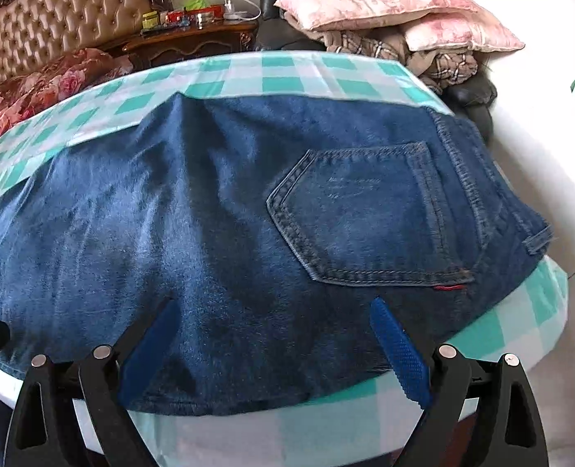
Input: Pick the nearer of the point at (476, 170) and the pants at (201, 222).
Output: pants at (201, 222)
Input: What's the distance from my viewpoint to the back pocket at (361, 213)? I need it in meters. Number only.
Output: 0.164
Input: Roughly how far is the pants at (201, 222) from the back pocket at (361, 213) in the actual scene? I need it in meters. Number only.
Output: 0.105
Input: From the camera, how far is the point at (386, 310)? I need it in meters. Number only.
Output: 0.093
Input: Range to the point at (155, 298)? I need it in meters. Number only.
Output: 0.131
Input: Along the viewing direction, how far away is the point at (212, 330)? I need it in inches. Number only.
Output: 4.8
